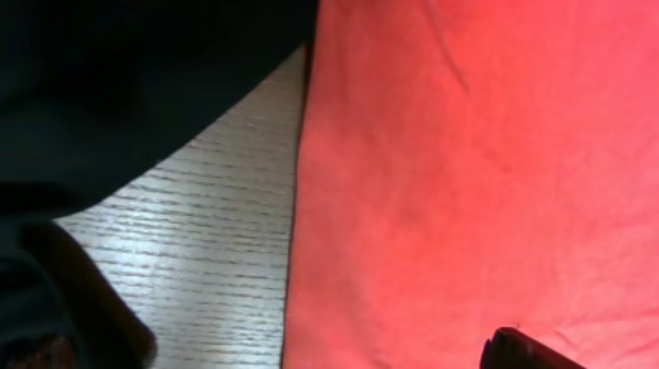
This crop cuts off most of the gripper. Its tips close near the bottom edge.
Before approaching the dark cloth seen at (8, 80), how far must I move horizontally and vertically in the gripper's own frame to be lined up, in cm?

Left: 7.8 centimeters, up: 3.7 centimeters

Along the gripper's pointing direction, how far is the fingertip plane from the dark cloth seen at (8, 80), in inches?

Approx. 2.7 inches

